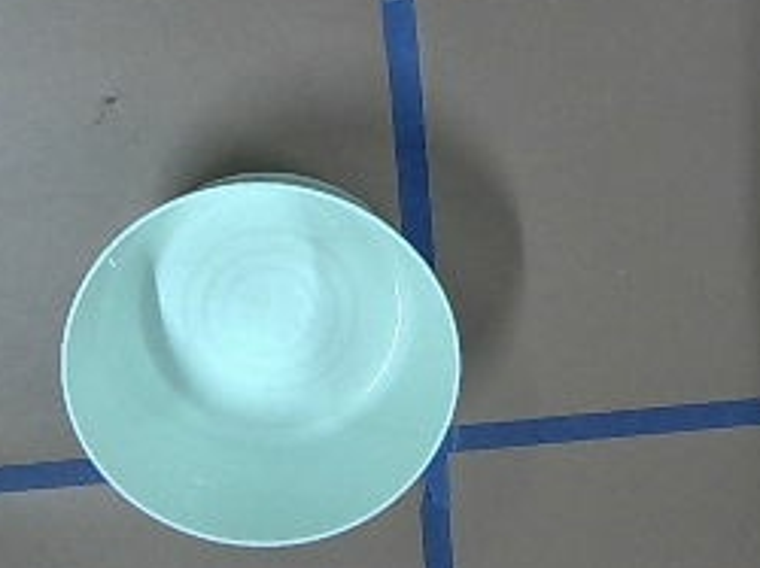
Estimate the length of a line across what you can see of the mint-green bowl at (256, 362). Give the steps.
Physical size ≈ 12.1 cm
Edges: (59, 362), (460, 362)
Size in pixels = 460 − 59 = 401 px
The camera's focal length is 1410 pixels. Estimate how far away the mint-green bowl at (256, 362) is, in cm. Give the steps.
Depth = focal length × physical size / size in pixels = 1410 × 12.1 / 401 = 42.5 cm
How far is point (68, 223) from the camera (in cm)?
45.0
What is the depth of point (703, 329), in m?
0.470
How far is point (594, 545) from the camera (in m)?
0.490
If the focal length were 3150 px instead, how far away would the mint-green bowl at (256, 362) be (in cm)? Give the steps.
Depth = focal length × physical size / size in pixels = 3150 × 12.1 / 401 = 95.0 cm
